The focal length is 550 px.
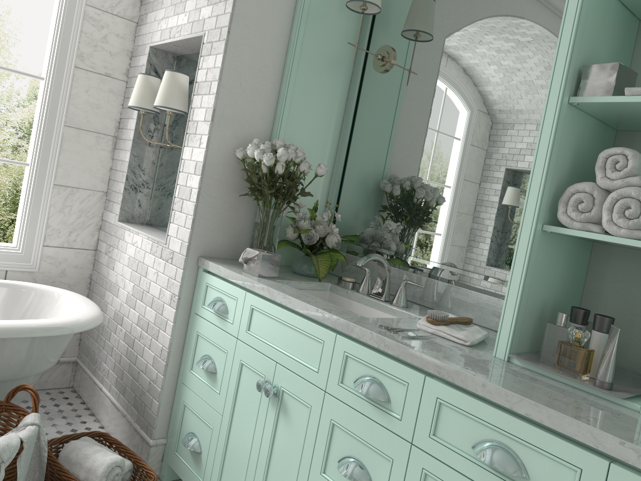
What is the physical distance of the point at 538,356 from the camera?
1.83m

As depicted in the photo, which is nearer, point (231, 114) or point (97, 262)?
point (231, 114)

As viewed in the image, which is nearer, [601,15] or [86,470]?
[601,15]

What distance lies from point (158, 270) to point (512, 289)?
1.85 metres

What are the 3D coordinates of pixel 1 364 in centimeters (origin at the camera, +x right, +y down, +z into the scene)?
(-140, 65, 243)

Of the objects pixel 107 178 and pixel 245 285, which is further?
pixel 107 178

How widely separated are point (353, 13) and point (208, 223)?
4.64ft

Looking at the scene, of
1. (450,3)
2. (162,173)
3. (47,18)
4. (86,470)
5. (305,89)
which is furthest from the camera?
(47,18)

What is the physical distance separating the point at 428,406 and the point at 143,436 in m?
1.76

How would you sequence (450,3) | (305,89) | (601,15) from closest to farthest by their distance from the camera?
(601,15) → (450,3) → (305,89)

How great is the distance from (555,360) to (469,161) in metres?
2.11

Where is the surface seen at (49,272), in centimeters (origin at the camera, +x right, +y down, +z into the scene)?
(-170, 35, 347)

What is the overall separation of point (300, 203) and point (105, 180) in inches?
58.9

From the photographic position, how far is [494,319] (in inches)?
90.0

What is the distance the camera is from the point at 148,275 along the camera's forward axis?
9.83ft

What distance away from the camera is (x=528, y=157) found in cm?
228

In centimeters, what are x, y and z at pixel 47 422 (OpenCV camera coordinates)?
(-155, 116, 314)

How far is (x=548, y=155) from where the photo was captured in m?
1.75

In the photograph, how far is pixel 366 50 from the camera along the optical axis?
113 inches

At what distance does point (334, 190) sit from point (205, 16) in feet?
3.74

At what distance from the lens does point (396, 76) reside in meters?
2.90

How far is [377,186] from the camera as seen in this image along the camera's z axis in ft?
9.51

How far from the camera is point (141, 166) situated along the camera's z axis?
3457 millimetres
